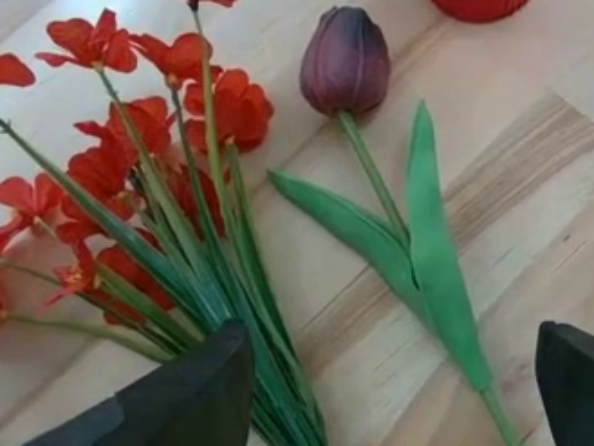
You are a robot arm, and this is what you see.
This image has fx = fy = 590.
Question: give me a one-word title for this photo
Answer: Flowers

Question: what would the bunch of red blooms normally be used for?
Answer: It's normally used for decoration, like in a vase or an arrangement.

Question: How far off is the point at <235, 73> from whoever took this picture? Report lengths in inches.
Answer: 9.8 in

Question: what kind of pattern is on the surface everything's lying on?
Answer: It has a wood grain pattern with lighter and darker streaks.

